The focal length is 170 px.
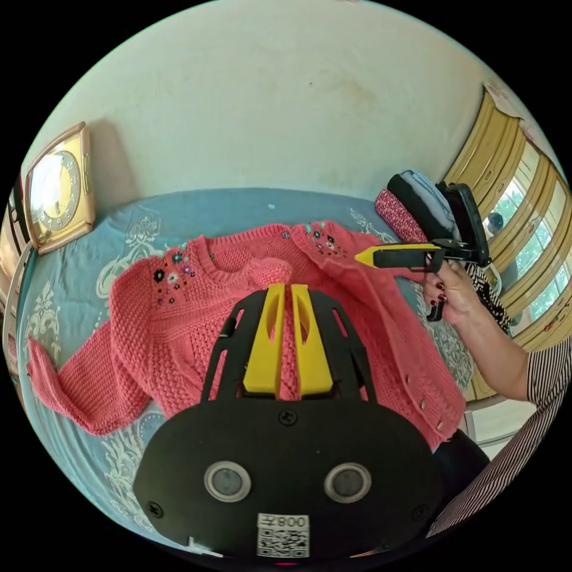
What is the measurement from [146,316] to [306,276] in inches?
11.42

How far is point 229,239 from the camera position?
1.066ft

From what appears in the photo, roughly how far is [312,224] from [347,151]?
0.434m

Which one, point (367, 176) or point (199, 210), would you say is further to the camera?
point (367, 176)

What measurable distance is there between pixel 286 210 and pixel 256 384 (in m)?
0.473

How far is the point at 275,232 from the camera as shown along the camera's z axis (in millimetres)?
374

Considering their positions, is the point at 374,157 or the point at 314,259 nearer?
the point at 314,259

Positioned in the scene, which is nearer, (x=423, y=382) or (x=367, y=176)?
(x=423, y=382)

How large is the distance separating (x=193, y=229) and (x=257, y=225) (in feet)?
0.494

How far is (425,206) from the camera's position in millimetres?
481

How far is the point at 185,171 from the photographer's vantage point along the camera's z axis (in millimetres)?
368

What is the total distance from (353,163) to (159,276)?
0.767 meters

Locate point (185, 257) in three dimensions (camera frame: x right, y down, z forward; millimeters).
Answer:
(-187, -63, 264)

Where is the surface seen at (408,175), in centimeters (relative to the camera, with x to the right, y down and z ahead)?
(50.3, -49.0, 49.4)

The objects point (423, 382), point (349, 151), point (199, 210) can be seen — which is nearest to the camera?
point (423, 382)

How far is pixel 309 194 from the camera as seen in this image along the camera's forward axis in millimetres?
557

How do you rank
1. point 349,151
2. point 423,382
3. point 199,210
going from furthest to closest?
1. point 349,151
2. point 199,210
3. point 423,382

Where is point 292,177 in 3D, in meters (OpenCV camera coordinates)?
(0.011, -0.414, 0.524)

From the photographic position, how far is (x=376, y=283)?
0.346 metres

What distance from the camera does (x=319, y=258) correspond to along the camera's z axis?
1.185ft

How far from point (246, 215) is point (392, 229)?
0.593 meters

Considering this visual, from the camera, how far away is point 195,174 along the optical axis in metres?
0.392

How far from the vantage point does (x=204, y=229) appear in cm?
33.5
